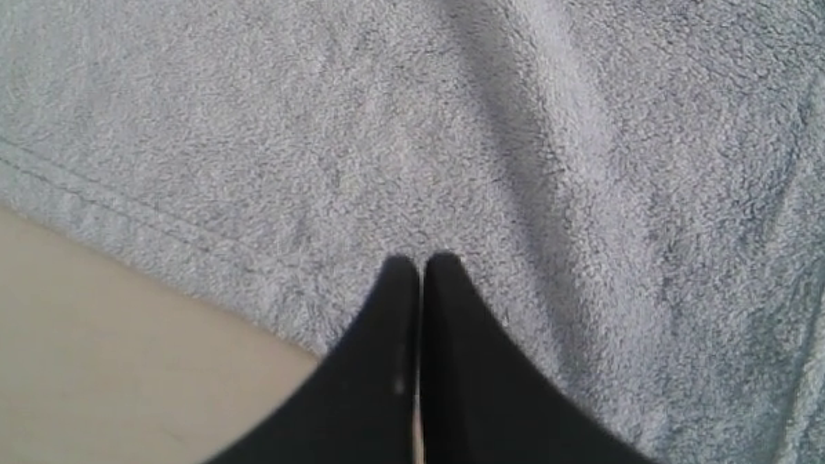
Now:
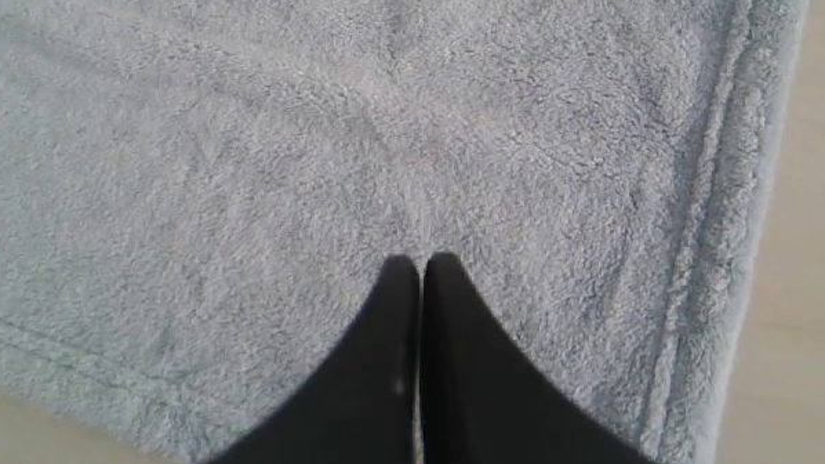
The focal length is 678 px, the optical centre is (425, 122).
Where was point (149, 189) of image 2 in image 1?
[283, 79]
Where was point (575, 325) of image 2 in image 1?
[731, 248]
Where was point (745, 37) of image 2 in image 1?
out of view
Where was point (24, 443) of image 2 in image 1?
[162, 318]
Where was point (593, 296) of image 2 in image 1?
[752, 218]
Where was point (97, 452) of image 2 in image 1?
[235, 330]
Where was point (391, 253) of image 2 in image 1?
[536, 159]
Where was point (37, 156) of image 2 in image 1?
[168, 38]
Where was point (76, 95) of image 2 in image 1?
out of view
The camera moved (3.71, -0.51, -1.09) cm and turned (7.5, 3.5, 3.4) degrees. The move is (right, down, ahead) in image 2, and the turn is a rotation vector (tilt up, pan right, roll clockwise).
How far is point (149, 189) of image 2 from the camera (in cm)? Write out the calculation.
Same point in image 1: (283, 79)
Lens distortion: small
Corrected for the turn = (283, 79) rotated by (-7.5, -3.5, -3.4) degrees = (239, 178)
Disparity in x = 239 - 149 = 90 px
Pixels from centre = 239 - 425 = -186 px
Depth = (focal length * move right - pixels from centre * move ahead) / disparity = (678 * 3.71 - (-186) * (-1.09)) / 90 = (2515.38 - 202.74) / 90 = 2312.64 / 90 = 25.7 cm
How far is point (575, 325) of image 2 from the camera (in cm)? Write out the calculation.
Same point in image 1: (731, 248)
Lens distortion: small
Corrected for the turn = (731, 248) rotated by (-7.5, -3.5, -3.4) degrees = (701, 320)
Disparity in x = 701 - 575 = 126 px
Pixels from centre = 701 - 425 = 276 px
Depth = (focal length * move right - pixels from centre * move ahead) / disparity = (678 * 3.71 - 276 * (-1.09)) / 126 = (2515.38 - (-300.84)) / 126 = 2816.22 / 126 = 22.4 cm
